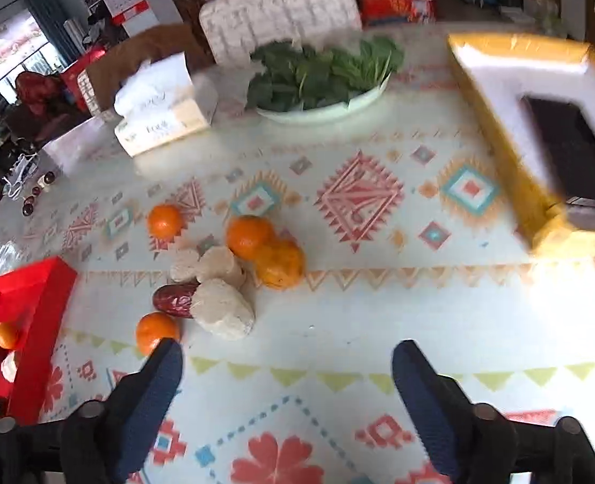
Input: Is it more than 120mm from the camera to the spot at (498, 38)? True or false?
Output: true
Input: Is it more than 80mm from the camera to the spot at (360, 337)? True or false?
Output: true
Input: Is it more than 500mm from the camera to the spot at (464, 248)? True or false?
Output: false
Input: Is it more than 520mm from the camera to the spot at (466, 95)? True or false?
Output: false
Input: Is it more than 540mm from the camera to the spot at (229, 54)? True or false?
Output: true
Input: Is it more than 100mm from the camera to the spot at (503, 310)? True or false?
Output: true
